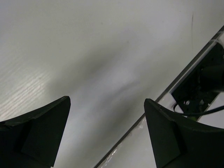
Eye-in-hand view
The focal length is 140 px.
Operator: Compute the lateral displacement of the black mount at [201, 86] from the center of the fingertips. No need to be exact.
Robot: Right by 9 in.
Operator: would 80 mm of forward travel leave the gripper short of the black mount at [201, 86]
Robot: Yes.
